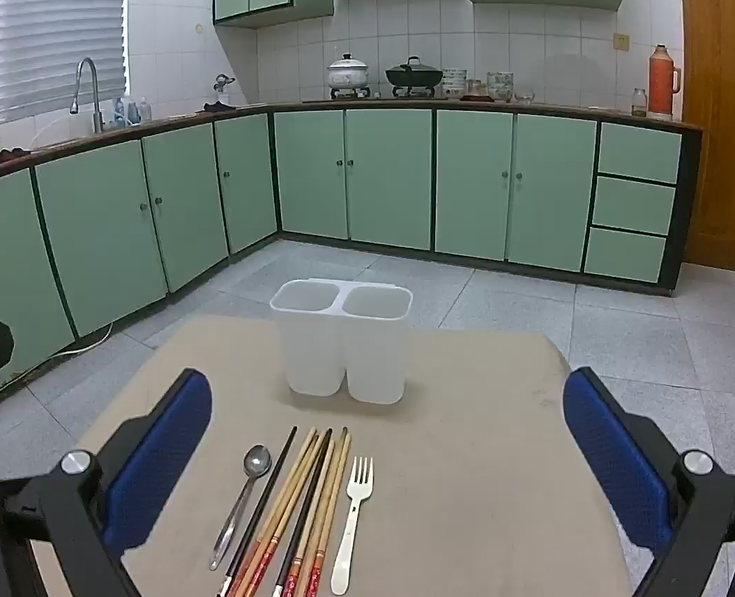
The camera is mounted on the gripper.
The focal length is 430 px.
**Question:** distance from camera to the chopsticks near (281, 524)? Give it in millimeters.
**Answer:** 343 mm

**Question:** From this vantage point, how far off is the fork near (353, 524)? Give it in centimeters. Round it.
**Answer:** 35 cm

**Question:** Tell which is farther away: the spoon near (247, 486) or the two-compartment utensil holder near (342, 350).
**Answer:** The two-compartment utensil holder

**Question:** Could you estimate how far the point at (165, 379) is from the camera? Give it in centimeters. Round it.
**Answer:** 53 cm

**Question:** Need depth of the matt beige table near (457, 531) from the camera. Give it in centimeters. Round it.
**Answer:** 33 cm

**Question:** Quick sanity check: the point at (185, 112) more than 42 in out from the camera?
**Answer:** Yes

